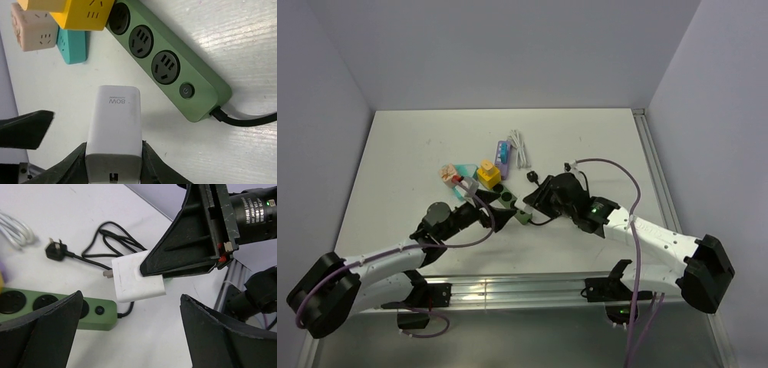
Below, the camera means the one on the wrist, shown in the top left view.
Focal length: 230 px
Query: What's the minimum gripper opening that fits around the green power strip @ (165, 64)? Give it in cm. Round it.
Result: roughly 5 centimetres
